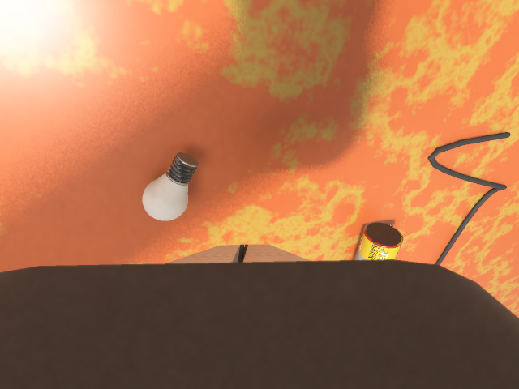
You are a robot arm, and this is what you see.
the battery z-depth - 0.234 meters
the bulb side relative to gripper (left/right) - Left
fingers to the bulb forward along the tool axis - 0.063 meters
Cam-frame fingertip up/down to face the spot at pixel (x=135, y=79) - Up
closer to gripper tips (the spot at pixel (x=494, y=200), the spot at pixel (x=342, y=201)) - The spot at pixel (x=342, y=201)
gripper advance needed to reach the spot at pixel (x=135, y=79) - 0.066 meters
the battery side relative to gripper (left/right) - Right
